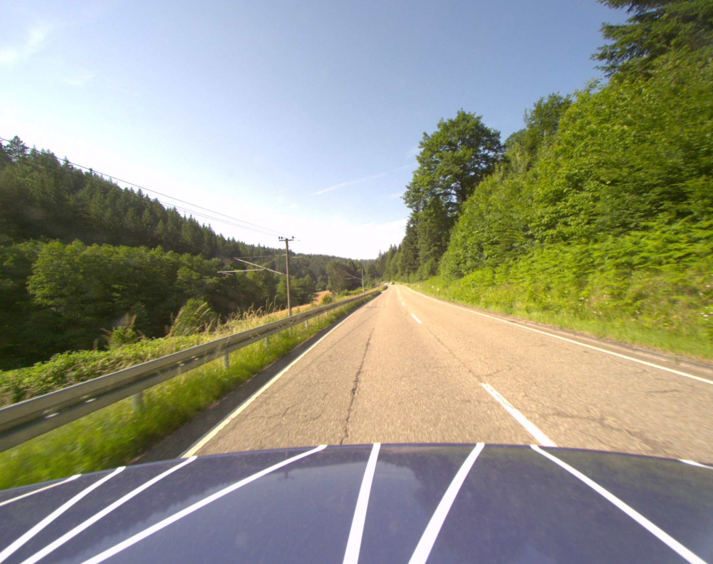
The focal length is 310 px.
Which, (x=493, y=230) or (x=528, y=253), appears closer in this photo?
(x=528, y=253)

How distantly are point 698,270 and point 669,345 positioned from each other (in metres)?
2.33

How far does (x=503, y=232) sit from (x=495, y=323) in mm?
9146

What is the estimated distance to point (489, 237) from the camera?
21.4m

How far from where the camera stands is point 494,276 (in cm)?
2120

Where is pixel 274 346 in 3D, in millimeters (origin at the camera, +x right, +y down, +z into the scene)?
(-2046, 1655, 7958)

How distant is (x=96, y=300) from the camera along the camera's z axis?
79.9 metres

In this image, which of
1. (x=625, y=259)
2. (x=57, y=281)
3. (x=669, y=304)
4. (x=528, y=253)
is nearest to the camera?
(x=669, y=304)

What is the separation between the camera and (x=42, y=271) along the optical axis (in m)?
68.1

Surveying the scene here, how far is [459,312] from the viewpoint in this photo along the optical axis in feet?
60.8

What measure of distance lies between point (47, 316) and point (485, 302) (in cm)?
8541

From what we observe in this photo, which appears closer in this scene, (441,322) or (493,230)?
(441,322)

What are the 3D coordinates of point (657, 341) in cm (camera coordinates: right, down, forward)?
(671, 131, 629)

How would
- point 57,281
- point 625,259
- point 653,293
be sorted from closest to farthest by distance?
point 653,293
point 625,259
point 57,281

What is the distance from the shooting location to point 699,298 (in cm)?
614

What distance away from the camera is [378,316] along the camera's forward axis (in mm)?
17269

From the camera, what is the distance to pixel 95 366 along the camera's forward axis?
611 inches

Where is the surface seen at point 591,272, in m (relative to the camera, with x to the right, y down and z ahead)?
(8.18, -0.32, 10.07)

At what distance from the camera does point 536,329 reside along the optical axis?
1017cm

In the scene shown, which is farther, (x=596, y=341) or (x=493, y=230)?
(x=493, y=230)

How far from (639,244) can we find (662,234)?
599 millimetres

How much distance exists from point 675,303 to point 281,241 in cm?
2120

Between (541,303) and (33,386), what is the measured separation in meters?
20.4
